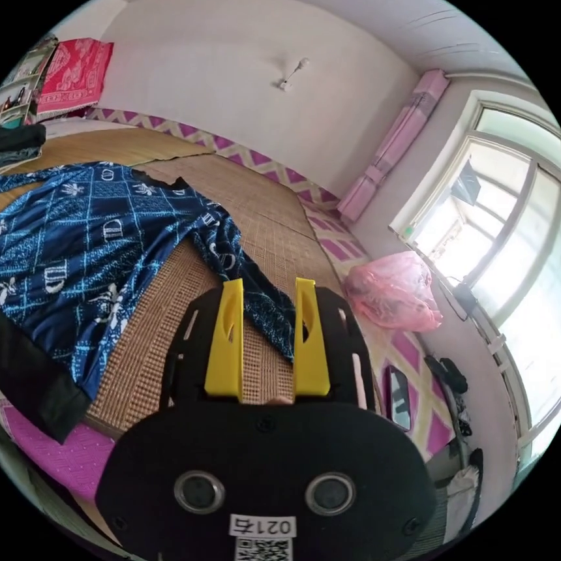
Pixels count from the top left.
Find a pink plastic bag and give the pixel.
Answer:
(393,288)
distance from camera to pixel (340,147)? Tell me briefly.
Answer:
Pixel (340,147) sits about 167 cm away.
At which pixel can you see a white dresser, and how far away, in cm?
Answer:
I can't answer that: there isn't a white dresser in the photo.
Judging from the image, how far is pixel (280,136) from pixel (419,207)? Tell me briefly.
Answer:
Approximately 153 cm.
